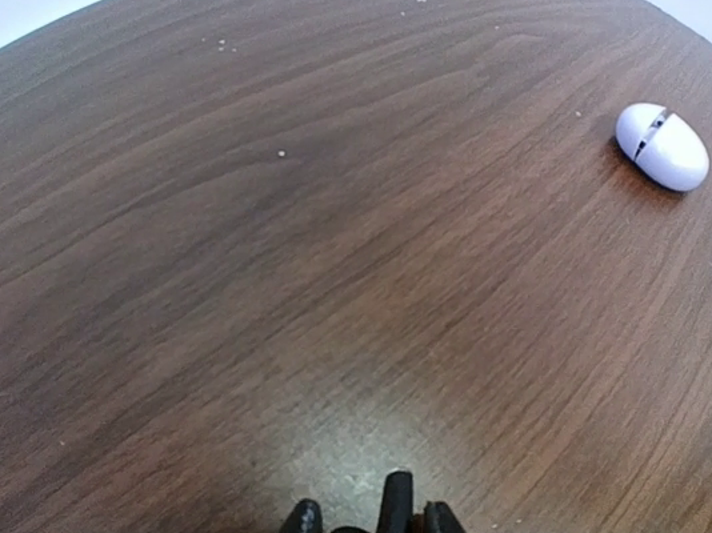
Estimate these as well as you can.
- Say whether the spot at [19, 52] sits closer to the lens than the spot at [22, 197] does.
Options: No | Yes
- No
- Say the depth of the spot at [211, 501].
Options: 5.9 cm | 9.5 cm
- 9.5 cm
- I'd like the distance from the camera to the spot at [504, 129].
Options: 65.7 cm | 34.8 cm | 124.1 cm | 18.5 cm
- 18.5 cm
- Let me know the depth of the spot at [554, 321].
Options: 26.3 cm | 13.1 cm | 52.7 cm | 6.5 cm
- 13.1 cm
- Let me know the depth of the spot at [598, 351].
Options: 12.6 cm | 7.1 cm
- 12.6 cm
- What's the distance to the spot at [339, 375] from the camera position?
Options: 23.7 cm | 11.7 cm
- 11.7 cm
